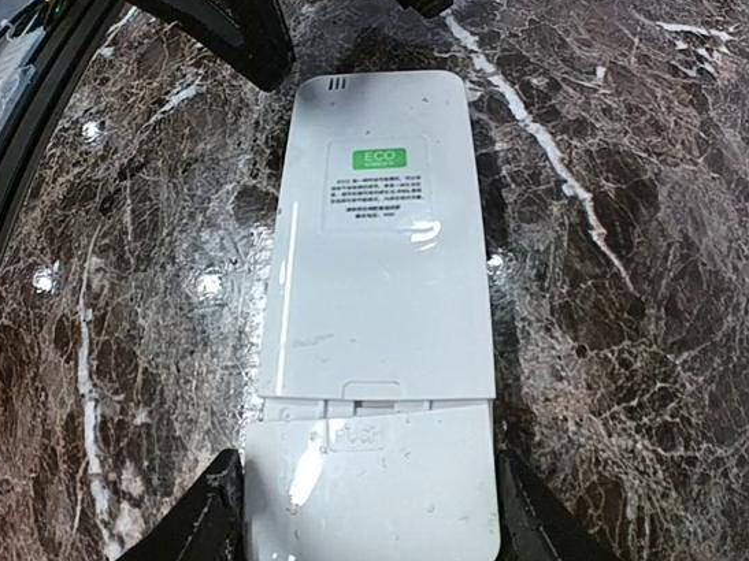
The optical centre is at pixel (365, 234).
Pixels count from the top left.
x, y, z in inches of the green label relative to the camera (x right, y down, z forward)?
(0.2, -0.8, 5.1)
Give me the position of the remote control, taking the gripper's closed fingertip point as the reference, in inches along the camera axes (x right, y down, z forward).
(0.1, -1.8, 0.8)
